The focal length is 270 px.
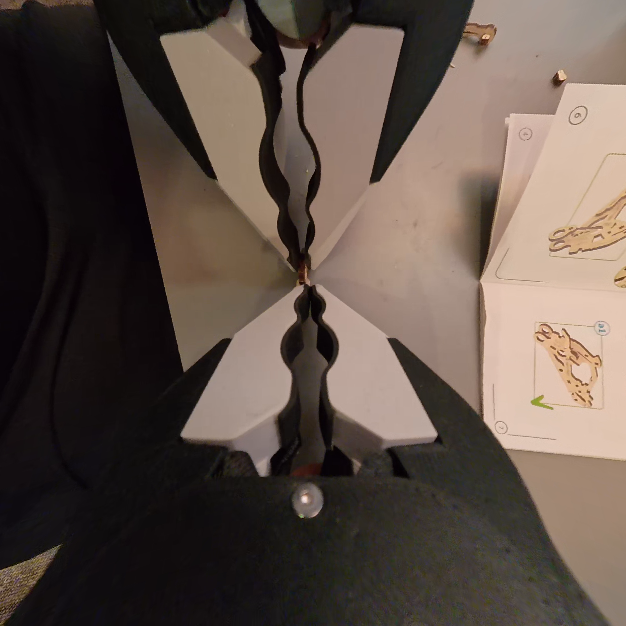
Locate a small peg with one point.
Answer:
(559, 77)

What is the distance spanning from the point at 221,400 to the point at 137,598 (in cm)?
3.8

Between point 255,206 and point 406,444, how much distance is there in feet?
0.33

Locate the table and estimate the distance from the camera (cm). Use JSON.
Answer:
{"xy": [431, 259], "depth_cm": 16.0}

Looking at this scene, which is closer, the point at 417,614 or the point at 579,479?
the point at 417,614

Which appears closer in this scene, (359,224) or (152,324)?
(359,224)

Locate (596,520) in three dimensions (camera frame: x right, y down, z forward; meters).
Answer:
(0.140, 0.103, 0.135)

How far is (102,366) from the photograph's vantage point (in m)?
0.19

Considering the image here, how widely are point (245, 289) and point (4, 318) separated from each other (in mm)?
145

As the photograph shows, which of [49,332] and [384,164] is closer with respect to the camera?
[384,164]

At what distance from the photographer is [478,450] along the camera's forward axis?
0.203 feet

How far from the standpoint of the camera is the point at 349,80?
74 millimetres

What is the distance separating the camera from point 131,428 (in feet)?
0.65

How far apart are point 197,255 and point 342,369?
0.13m

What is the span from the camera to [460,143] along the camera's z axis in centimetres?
17.2

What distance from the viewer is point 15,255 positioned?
0.17 meters

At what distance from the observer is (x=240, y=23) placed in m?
0.07

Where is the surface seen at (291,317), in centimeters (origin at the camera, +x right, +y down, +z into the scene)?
(-0.9, 0.2, 10.5)

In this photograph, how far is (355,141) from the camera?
8.7 cm
